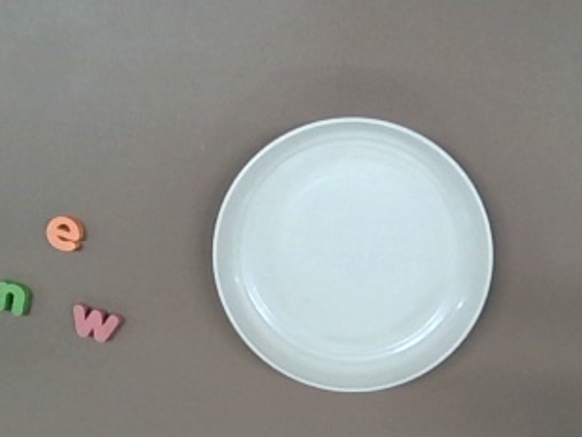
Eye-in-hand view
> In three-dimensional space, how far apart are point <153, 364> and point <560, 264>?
31.9 centimetres
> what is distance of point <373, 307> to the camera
53.8 centimetres
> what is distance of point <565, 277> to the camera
52.5 centimetres
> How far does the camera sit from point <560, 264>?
52.4 centimetres
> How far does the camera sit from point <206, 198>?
55.0 centimetres
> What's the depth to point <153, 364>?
57.3 centimetres
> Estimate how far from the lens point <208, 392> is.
57.0 centimetres
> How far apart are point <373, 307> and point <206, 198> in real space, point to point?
14.9 centimetres
